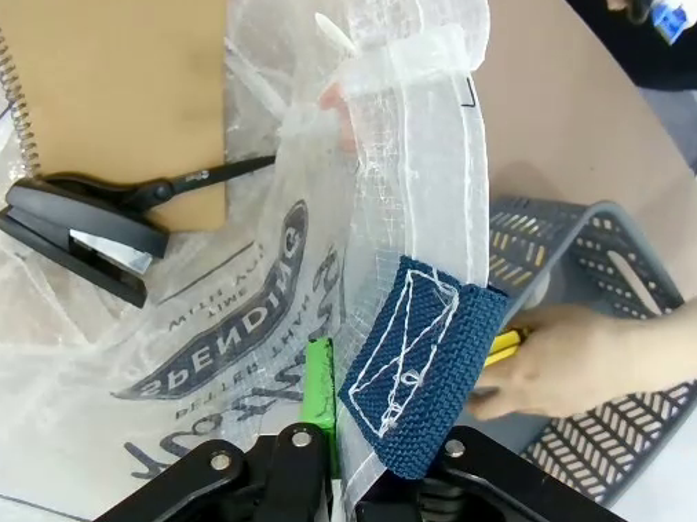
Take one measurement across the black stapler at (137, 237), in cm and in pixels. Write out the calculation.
True size ≈ 7.7 cm
Opposite edges: (133, 185), (143, 303)
Apparent size = √((143 − 133)² + (303 − 185)²) = 118 px
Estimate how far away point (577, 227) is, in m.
0.267
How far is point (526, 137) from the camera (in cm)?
36.7
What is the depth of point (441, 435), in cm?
8.9
